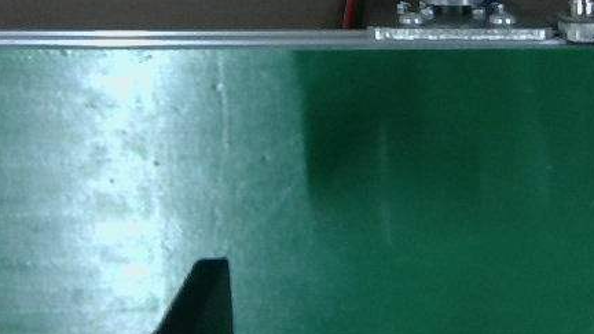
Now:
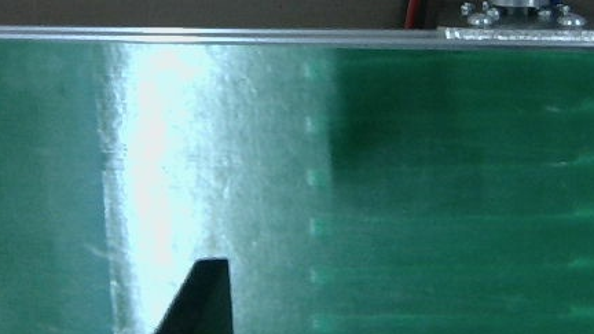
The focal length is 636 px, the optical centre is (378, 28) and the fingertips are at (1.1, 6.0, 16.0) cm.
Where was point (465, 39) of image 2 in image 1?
[395, 39]
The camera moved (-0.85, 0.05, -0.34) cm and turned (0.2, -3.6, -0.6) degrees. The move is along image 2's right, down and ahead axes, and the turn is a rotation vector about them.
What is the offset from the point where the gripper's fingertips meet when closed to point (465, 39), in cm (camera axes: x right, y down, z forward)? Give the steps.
Same point in image 1: (395, 39)
Lens distortion: small
Without the rotation = (395, 39) rotated by (-0.2, 3.6, 0.6) degrees = (435, 42)
Parallax in x = 435 - 465 = -30 px
Pixels from centre = 435 - 378 = 57 px
Depth = (focal length * move right - pixels from centre * move ahead) / parallax = (636 * (-0.85) - 57 * (-0.34)) / (-30) = (-540.6 - (-19.38)) / (-30) = -521.22 / (-30) = 17.4 cm
Right of the camera = (x - centre x) * depth / focal length = (465 - 378) * 17.4 / 636 = 2.4 cm
Down from the camera = (y - centre y) * depth / focal length = (39 - 28) * 17.4 / 636 = 0.3 cm
From the fingertips = (right, down, depth) - fingertips = (2.4, 0.3, 17.4) - (1.1, 6.0, 16.0) = (1.3, -5.7, 1.4) cm
Between the fingers? no
